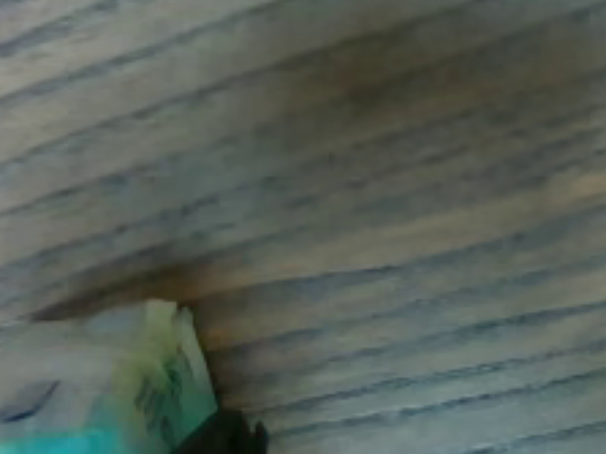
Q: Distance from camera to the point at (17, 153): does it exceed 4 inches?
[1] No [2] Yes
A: [2]
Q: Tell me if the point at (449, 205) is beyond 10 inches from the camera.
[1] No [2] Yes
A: [1]
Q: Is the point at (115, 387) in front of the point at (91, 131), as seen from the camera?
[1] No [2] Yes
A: [2]
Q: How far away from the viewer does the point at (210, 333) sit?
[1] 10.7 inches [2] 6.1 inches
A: [2]
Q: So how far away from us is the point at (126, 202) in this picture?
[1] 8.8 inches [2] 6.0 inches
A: [2]
